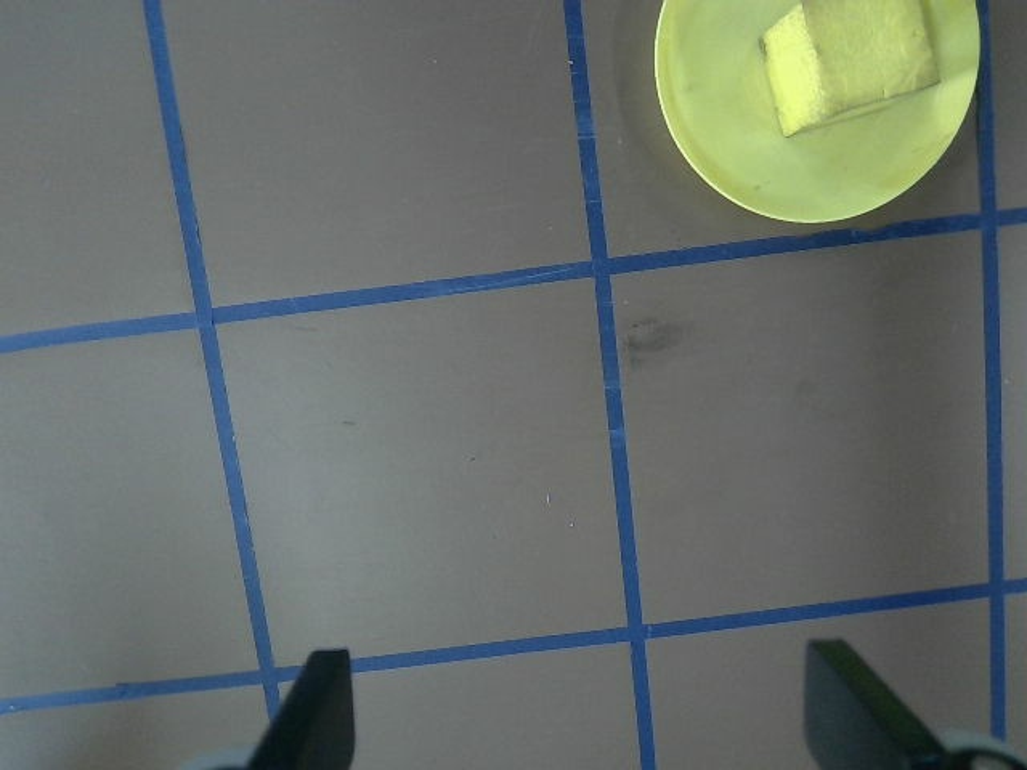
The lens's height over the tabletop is 454 mm.
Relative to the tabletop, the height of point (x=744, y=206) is 19 mm.
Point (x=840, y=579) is 0 mm above the tabletop.
